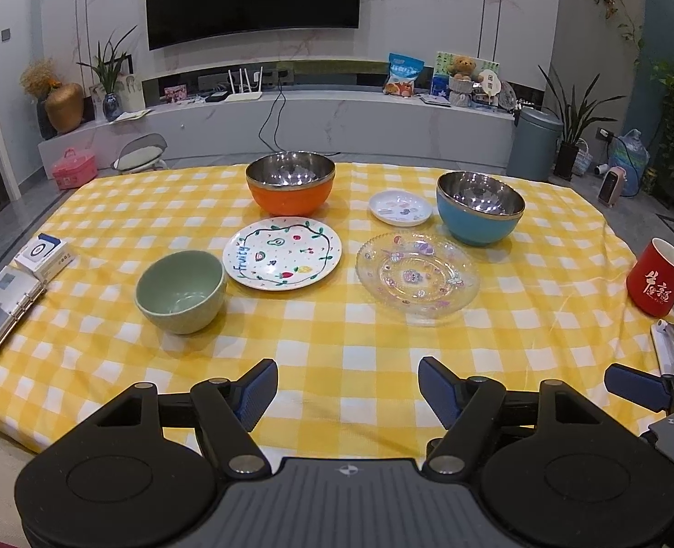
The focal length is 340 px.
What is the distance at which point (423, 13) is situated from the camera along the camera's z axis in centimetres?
139.5

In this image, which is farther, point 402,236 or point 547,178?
point 547,178

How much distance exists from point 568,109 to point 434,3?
99.5 cm

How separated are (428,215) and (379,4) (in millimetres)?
1616

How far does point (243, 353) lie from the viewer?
0.307m

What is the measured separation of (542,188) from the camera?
61.7cm

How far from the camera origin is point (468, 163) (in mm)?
1705

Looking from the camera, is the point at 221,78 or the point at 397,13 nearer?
the point at 397,13

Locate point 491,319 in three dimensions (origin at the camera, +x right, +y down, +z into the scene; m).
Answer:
(0.167, 0.049, 0.341)

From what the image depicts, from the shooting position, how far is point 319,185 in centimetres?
43.7

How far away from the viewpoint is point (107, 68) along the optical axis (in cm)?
146.9

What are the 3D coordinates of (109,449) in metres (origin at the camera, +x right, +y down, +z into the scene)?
(-0.050, 0.038, 0.055)

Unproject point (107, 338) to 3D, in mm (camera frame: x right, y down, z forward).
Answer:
(-253, 69, 309)

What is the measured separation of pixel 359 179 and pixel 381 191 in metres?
0.054

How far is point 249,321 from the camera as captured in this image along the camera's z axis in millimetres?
338

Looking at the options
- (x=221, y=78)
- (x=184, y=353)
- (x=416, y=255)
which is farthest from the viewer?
(x=221, y=78)

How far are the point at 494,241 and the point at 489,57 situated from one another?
68.50 inches

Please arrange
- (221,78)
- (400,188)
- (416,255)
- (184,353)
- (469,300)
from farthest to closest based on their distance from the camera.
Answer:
(221,78) → (400,188) → (416,255) → (469,300) → (184,353)

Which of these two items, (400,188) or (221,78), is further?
(221,78)

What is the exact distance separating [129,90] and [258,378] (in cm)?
227.9

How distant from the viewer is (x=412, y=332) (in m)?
0.331

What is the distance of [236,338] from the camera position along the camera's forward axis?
320 millimetres

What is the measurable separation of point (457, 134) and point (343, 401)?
1.710m
